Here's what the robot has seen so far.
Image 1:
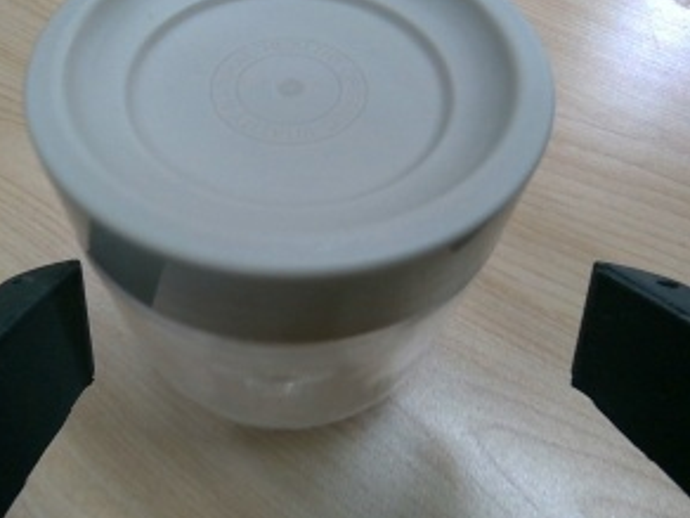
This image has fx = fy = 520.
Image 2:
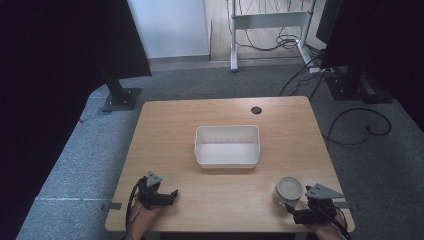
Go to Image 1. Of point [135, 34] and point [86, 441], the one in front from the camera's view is point [135, 34].
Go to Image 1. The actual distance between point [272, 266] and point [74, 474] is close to 10 cm.
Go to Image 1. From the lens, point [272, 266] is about 7 cm away.
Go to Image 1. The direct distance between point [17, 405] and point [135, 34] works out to 6 cm.
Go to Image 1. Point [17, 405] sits 6 cm from the camera.
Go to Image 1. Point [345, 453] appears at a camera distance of 13 cm.
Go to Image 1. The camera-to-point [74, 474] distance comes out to 12 cm.
